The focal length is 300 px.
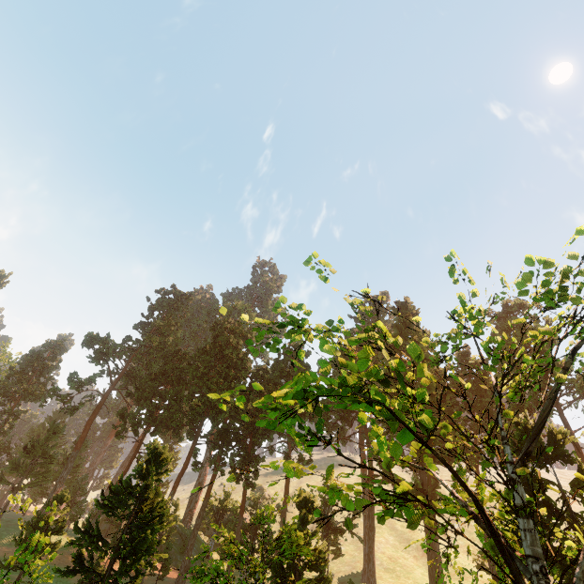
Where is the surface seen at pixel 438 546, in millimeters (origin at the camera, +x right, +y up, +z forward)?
(14193, -24876, 28963)

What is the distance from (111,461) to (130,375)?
40.4 meters

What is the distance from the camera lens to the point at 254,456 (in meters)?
35.8

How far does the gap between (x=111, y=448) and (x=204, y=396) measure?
5406 centimetres

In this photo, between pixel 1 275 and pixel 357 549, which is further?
pixel 1 275

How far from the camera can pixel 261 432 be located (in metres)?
35.6

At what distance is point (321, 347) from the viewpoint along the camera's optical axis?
20.5ft

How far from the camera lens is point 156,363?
1818 inches

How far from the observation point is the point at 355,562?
124ft

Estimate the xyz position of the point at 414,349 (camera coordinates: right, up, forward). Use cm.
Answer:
(234, -112, 573)

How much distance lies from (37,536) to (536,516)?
18205mm

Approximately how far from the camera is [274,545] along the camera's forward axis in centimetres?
1398

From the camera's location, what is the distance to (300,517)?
65.1 feet

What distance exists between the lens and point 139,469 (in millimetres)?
15894

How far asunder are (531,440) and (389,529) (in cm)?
5516

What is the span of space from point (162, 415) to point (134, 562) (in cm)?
2661

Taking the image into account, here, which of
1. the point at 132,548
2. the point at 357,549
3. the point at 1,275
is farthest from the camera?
the point at 1,275

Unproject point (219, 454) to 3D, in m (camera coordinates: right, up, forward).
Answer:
(-9.02, -20.32, 37.06)

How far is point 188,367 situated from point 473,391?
34.0m

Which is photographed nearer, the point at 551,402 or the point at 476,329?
the point at 476,329

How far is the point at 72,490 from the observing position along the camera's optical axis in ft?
138

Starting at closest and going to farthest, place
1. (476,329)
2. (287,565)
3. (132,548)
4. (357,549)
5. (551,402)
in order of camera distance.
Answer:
(476,329), (551,402), (132,548), (287,565), (357,549)

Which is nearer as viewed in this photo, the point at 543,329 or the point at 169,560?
the point at 543,329
